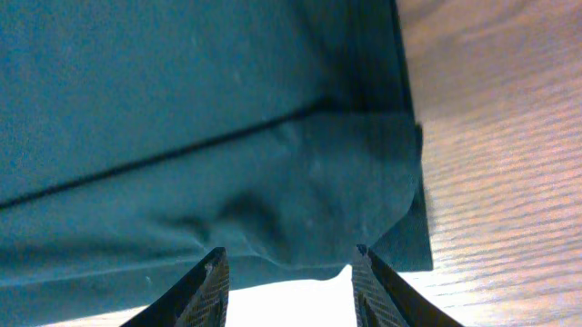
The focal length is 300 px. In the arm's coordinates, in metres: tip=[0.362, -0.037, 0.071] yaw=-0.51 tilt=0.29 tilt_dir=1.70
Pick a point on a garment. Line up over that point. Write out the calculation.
Garment: at (211, 130)
Where the gripper would land: (313, 195)
Error right in the picture: about -0.064 m
Error up in the picture: about 0.036 m
Picture right, in the arm's axes = (cos(yaw), sin(yaw)) = (cos(-0.51), sin(-0.51)) = (0.873, -0.488)
Picture up, in the arm's axes = (-sin(yaw), cos(yaw)) = (0.488, 0.873)
Move = error right * picture right + error up * picture up = -0.064 * (0.873, -0.488) + 0.036 * (0.488, 0.873) = (-0.038, 0.063) m
New position = tip + move = (0.362, -0.037) + (-0.038, 0.063) = (0.324, 0.026) m
Length of the move = sqrt((-0.038)^2 + 0.063^2) = 0.074 m
Lined up before moving (within 0.02 m)? 0.074 >= 0.02, so no
